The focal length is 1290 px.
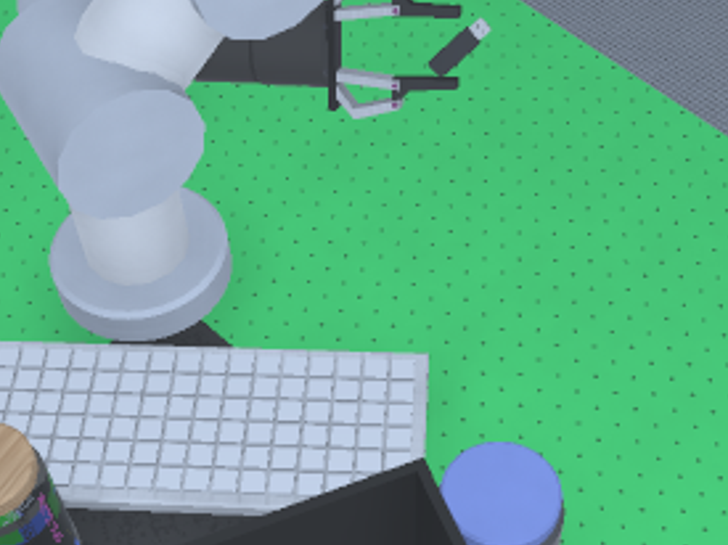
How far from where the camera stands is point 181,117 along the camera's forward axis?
32.34 inches

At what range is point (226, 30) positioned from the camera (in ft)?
2.602

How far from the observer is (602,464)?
0.869 metres

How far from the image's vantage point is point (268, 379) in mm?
902

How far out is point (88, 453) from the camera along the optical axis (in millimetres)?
868
